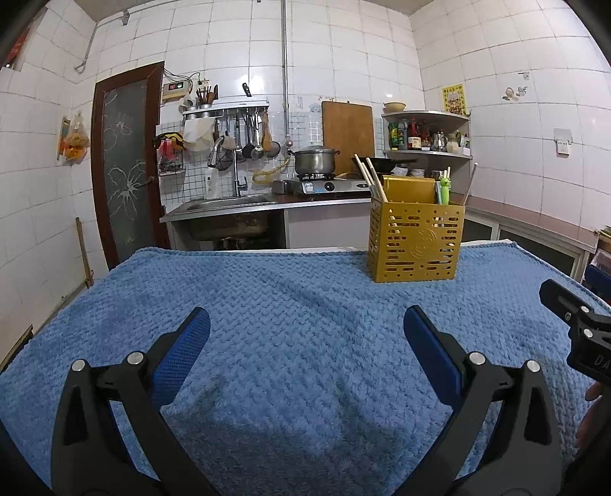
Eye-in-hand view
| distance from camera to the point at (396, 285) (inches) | 14 |
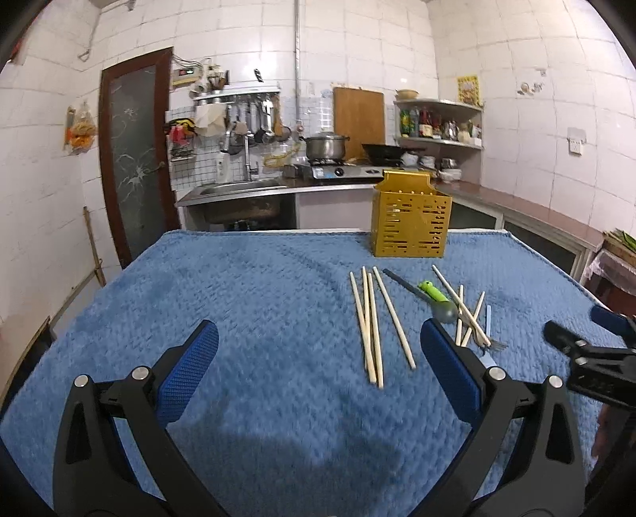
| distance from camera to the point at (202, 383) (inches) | 8 |
